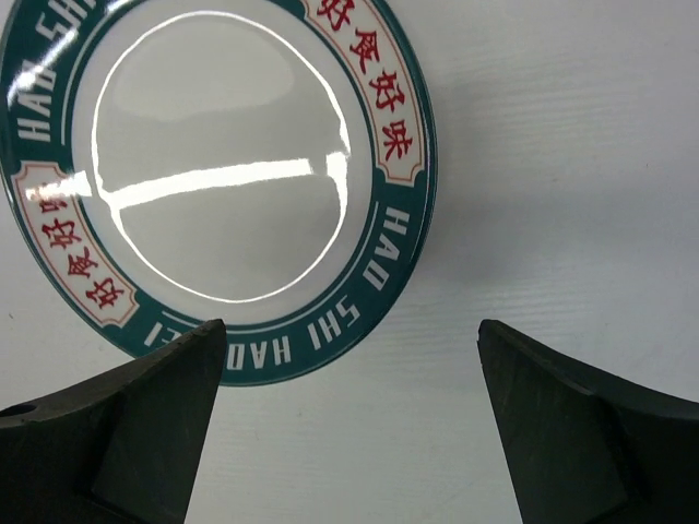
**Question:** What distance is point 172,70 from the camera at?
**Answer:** 20 cm

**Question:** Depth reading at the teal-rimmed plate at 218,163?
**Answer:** 20 cm

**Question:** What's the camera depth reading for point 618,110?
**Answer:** 17 cm

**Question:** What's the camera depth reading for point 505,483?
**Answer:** 23 cm

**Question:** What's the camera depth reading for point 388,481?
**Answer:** 24 cm

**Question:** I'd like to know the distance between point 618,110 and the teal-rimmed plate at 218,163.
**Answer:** 17 cm

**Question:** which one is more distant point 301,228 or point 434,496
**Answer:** Point 434,496

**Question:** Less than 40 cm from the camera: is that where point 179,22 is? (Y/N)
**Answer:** Y

